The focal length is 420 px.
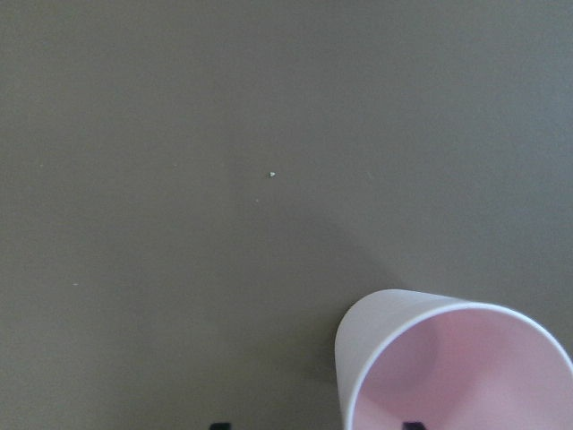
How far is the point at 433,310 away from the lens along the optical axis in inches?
6.38

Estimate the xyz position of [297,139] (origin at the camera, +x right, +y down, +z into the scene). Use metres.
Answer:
(0.005, -0.039, 0.210)

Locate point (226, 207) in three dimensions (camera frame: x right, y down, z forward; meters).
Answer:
(-0.030, -0.005, 0.208)

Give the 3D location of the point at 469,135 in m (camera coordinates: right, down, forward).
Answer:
(0.094, -0.042, 0.215)

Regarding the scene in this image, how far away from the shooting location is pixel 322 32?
0.690ft

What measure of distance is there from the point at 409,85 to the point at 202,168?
0.113 meters

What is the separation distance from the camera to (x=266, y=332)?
209mm

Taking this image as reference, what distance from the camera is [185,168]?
8.15 inches

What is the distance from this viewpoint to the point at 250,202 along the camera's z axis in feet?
0.685

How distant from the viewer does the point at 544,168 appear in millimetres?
217

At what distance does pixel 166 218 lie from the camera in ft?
0.678

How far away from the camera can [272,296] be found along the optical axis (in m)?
0.209

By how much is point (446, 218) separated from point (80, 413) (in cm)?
20.8

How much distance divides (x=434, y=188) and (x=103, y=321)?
17.9 cm

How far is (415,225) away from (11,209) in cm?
20.1

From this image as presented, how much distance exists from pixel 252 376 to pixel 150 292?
2.60 inches

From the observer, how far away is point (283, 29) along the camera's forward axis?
0.209 meters

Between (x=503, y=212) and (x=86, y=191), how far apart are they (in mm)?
211
